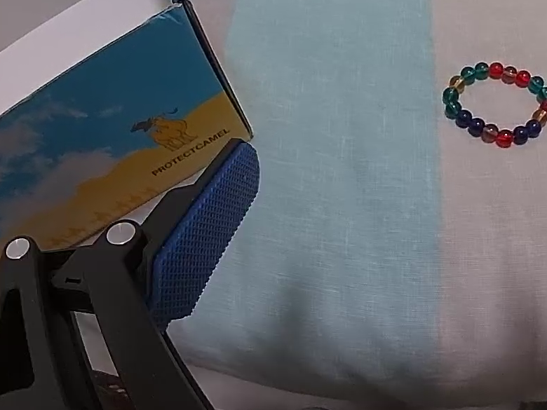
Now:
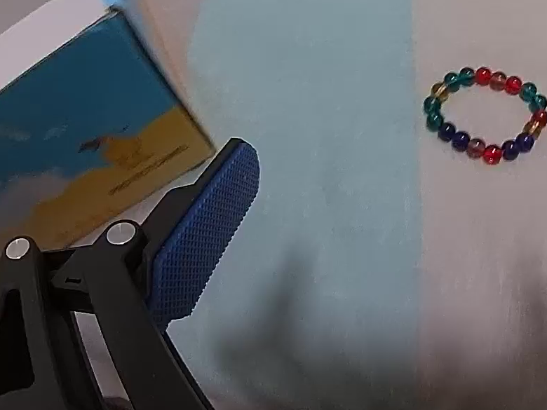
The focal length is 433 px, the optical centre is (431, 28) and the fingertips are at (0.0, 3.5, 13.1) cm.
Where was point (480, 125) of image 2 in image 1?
[494, 113]
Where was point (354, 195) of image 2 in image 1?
[382, 174]
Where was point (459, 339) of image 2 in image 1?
[475, 307]
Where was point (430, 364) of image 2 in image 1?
[448, 328]
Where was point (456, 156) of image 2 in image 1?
[472, 140]
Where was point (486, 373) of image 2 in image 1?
[499, 339]
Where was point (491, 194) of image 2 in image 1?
[503, 173]
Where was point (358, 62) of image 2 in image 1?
[383, 57]
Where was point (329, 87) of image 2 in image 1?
[357, 79]
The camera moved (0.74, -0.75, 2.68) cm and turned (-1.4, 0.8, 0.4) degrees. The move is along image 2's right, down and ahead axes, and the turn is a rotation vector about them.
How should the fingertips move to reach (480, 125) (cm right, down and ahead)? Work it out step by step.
In image 1: (494, 113)
Lens distortion: small
Without the rotation = (494, 113) rotated by (1.4, -0.8, -0.4) degrees = (488, 101)
Parallax in y = 101 - 125 = -24 px
Pixels from centre = 101 - 28 = 73 px
Depth = (focal length * move down - pixels from centre * move ahead) / parallax = (433 * (-0.75) - 73 * 2.68) / (-24) = (-324.75 - 195.64) / (-24) = -520.39 / (-24) = 21.7 cm
Right of the camera = (x - centre x) * depth / focal length = (480 - 431) * 21.7 / 433 = 2.5 cm
Down from the camera = (y - centre y) * depth / focal length = (125 - 28) * 21.7 / 433 = 4.9 cm
From the fingertips = (right, down, depth) - fingertips = (2.5, 4.9, 21.7) - (0.0, 3.5, 13.1) = (2.5, 1.4, 8.6) cm
Between the fingers? no
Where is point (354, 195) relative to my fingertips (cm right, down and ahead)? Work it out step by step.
In image 1: (382, 174)
Lens distortion: too large to triangulate
Depth by eye ~ 19.1 cm
Right of the camera ~ -3.6 cm
Down from the camera ~ 7.9 cm
From the fingertips = (right, down, depth) - fingertips = (-3.6, 7.9, 19.1) - (0.0, 3.5, 13.1) = (-3.6, 4.4, 6.0) cm
Between the fingers? no
